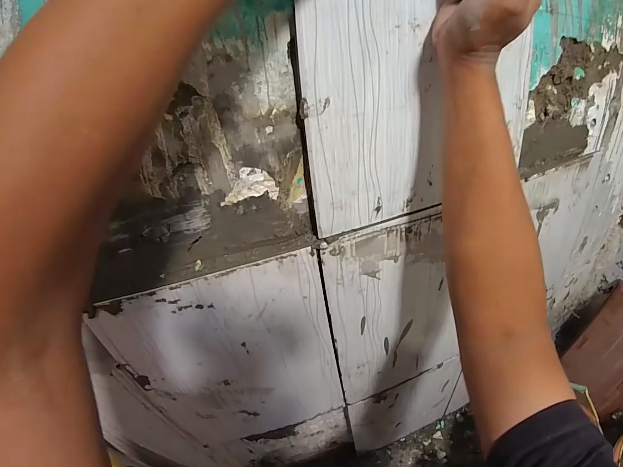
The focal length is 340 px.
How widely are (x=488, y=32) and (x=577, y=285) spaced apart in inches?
34.75

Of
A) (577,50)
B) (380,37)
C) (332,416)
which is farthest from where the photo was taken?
(332,416)

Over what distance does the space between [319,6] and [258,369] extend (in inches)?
14.99

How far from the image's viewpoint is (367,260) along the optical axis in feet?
1.136

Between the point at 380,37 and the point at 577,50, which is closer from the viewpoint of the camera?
the point at 380,37

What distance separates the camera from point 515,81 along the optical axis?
0.277 m

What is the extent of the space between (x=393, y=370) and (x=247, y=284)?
1.013 ft

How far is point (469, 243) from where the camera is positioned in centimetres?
24.5

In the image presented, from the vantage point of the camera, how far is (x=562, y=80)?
0.323 meters

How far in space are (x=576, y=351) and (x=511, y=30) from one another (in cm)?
94.4

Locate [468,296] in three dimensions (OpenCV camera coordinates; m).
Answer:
(0.127, 0.054, 0.258)

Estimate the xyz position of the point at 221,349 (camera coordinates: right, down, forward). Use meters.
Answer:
(-0.102, 0.127, 0.354)

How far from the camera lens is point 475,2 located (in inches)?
6.30

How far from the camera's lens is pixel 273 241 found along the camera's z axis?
12.38 inches

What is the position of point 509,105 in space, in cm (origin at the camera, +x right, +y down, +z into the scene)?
(20.3, -13.2, 29.2)

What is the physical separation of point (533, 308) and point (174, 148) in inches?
12.51

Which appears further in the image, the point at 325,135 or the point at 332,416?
the point at 332,416

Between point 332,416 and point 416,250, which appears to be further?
point 332,416

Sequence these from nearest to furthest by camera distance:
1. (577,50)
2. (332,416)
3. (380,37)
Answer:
(380,37)
(577,50)
(332,416)

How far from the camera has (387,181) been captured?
0.300m

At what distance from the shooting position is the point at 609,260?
64.9 cm

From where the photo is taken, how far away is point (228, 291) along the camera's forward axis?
0.313m

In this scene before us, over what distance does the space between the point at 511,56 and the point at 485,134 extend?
5.20 inches
